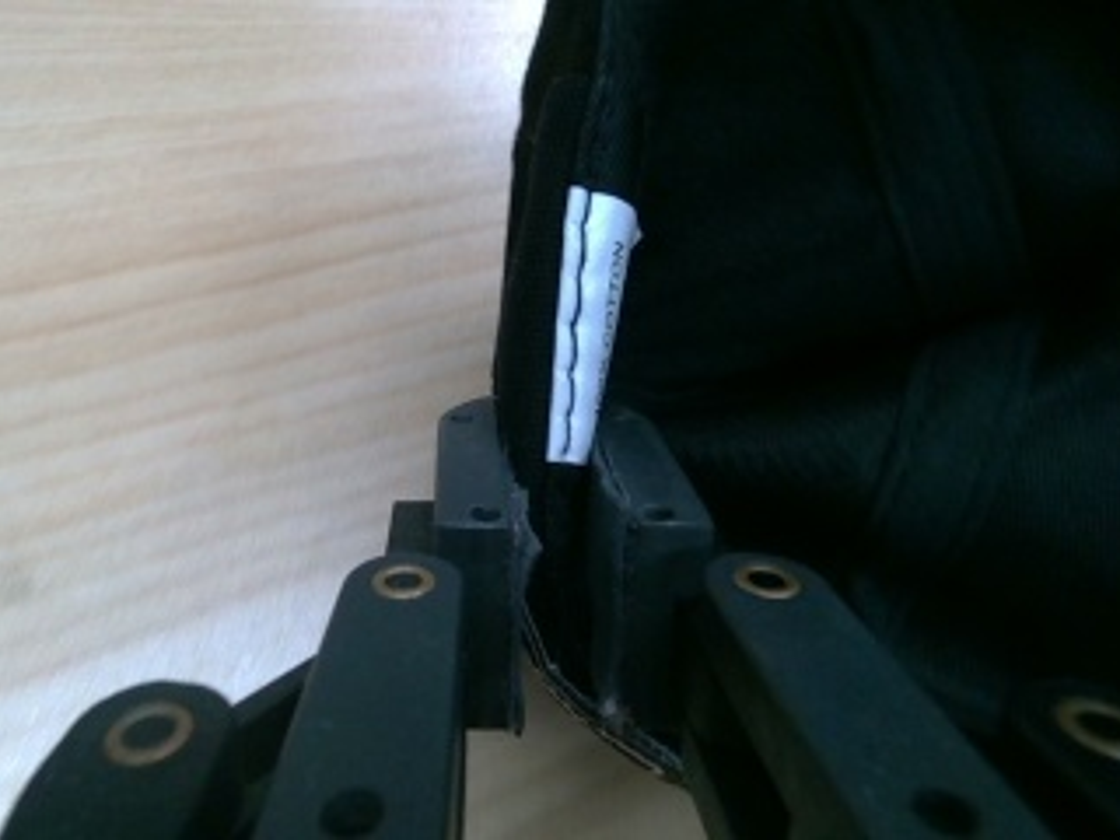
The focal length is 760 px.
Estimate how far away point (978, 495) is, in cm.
8.7
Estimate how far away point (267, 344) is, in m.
0.147
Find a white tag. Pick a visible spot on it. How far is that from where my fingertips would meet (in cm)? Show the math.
Where the fingertips would meet: at (527, 463), depth ≈ 11.2 cm
White tag: at (600, 236), depth ≈ 7.7 cm
Forward = object depth - fingertip depth = 7.7 - 11.2 = -3.5 cm
Right of the fingertips ≈ 0.4 cm
Down from the fingertips ≈ -2.5 cm
Total distance = √(forward² + right² + down²) = √((-3.5)² + 0.4² + (-2.5)²) = 4.3 cm
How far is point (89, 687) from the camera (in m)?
0.113
